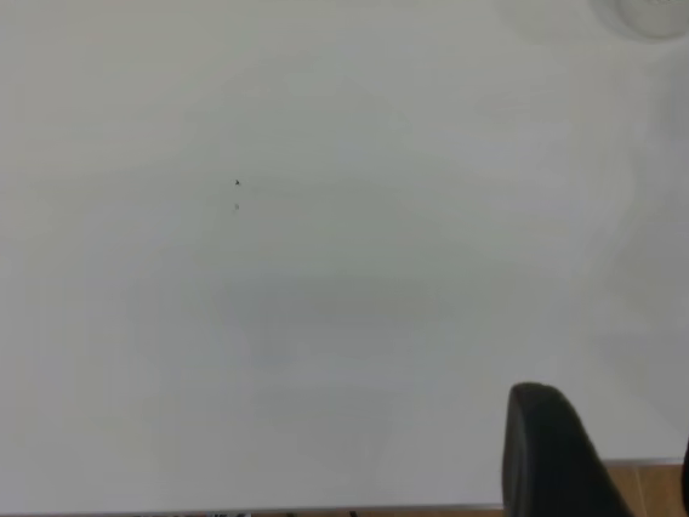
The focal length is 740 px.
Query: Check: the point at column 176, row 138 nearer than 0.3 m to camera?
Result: No.
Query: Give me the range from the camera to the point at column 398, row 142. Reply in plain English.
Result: It's 0.57 m away.
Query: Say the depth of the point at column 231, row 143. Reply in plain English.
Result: That's 0.57 m.
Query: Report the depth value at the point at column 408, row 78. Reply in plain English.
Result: I'd say 0.60 m.
